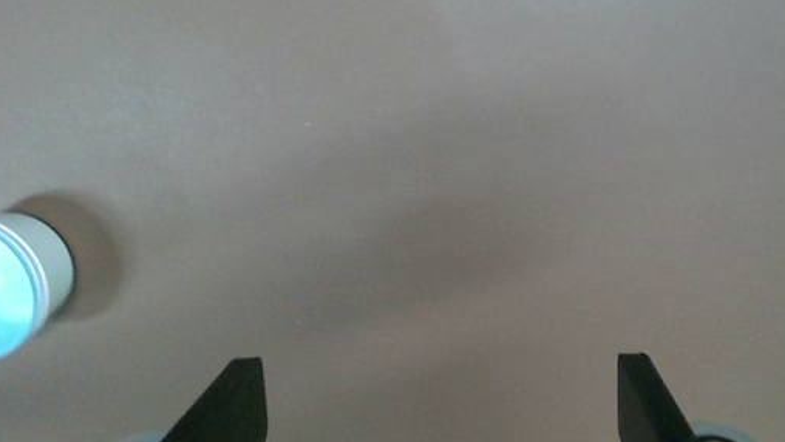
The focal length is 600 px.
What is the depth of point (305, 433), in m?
0.544
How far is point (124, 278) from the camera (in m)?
0.530
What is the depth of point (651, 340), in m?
0.503
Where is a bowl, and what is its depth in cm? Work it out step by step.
Position in the image: (17, 285)
Endpoints: (29, 215), (29, 339)
Span in the image = 339 - 215 = 124 px
Actual span ≈ 10.2 cm
Depth = focal length × actual span / span in the image = 600 × 10.2 / 124 = 49.4 cm
